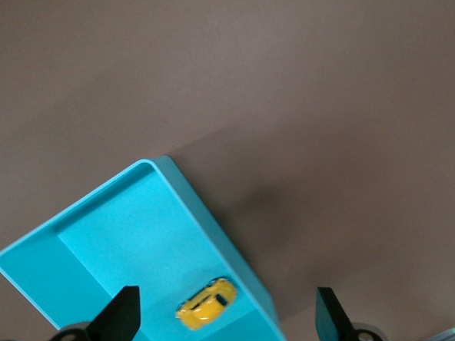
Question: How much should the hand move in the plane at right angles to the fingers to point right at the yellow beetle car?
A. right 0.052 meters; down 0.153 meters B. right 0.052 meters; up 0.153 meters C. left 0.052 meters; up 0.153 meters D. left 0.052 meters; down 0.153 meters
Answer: D.

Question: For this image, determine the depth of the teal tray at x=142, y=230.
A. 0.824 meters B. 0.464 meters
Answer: B.

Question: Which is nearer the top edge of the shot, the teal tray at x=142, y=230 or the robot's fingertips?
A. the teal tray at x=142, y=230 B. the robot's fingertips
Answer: A.

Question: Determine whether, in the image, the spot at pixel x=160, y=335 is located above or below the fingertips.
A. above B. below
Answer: B.

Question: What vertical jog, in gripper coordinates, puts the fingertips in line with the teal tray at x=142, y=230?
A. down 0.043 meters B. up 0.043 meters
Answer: A.

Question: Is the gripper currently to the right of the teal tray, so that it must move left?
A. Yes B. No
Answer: A.

